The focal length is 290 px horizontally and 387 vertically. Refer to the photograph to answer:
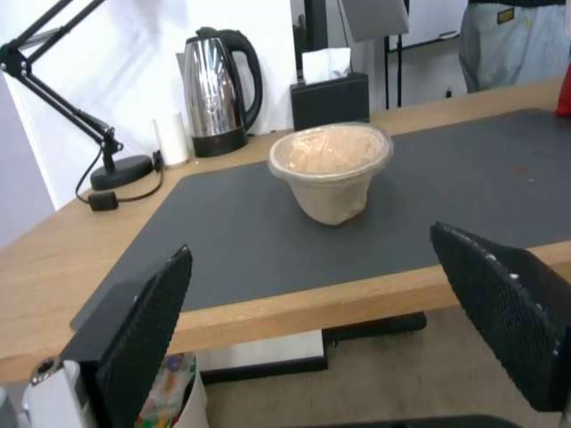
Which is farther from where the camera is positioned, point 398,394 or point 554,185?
point 398,394

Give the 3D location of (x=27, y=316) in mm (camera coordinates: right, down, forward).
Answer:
(-274, 82, 302)

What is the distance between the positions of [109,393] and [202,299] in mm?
218

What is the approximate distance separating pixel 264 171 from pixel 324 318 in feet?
1.158

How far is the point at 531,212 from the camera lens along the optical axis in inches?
11.78

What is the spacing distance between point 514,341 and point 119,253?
1.371ft

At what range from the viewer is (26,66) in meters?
0.596

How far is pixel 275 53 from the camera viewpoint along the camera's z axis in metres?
0.806

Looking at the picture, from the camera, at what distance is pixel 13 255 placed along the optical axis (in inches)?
17.45

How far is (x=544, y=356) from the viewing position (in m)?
0.070

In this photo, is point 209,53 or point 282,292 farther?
point 209,53

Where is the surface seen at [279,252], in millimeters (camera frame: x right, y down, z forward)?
(-7, 32, 320)

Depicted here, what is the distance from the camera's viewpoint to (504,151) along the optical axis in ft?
1.449

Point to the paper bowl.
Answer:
(330, 168)

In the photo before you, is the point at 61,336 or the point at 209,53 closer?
the point at 61,336

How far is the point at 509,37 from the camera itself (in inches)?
43.15

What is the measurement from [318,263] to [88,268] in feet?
0.970

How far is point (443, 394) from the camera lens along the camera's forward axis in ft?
3.275
